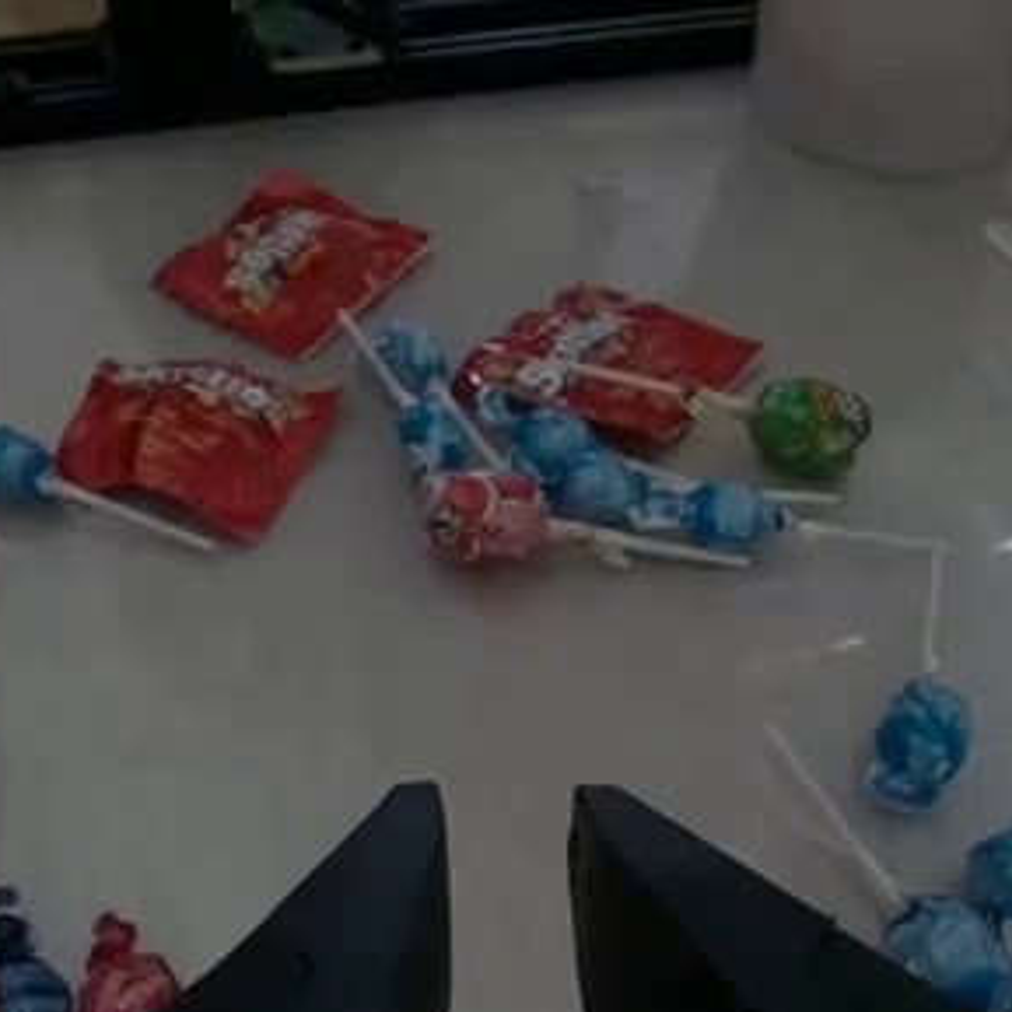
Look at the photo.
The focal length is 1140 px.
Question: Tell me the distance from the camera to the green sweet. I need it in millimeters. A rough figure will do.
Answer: Looks like 321 mm.

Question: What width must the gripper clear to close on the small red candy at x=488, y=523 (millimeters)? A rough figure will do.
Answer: Best guess: 32 mm.

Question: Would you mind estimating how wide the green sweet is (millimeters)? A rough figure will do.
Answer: Close to 30 mm.

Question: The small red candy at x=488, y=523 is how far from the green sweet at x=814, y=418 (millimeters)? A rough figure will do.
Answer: Looks like 104 mm.

